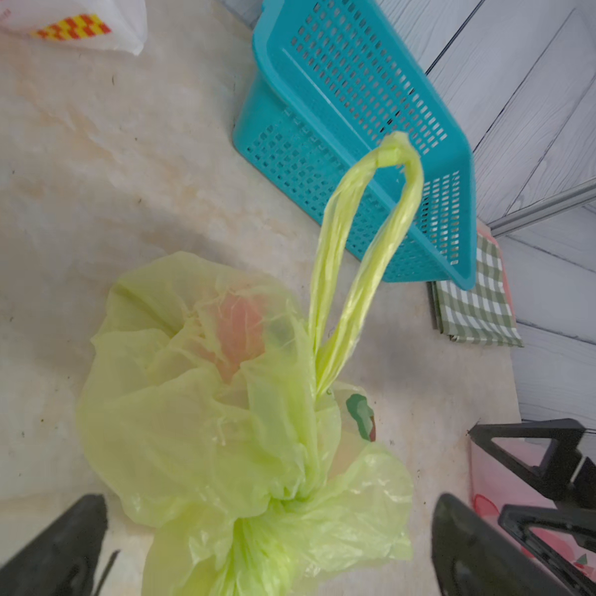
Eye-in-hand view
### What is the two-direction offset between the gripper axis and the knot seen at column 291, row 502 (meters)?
right by 0.014, then down by 0.039

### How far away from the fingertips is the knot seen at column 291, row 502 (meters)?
0.049

